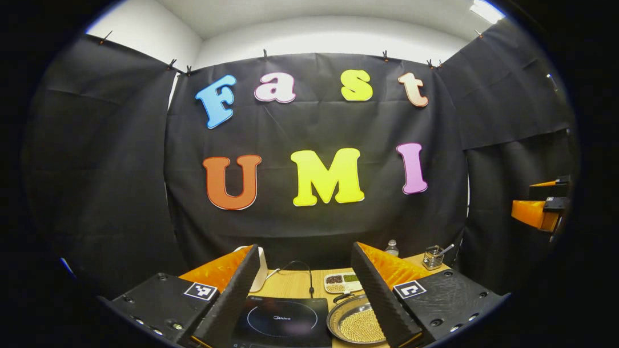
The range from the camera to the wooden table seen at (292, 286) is 610 millimeters.
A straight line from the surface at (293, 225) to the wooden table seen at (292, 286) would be 324 millimeters long.
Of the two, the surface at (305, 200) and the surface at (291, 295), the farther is the surface at (305, 200).
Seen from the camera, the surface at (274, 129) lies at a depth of 854 millimeters.
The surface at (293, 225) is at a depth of 825 millimeters.
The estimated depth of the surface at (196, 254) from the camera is 793 millimeters.
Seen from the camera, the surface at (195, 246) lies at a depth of 794 millimeters.
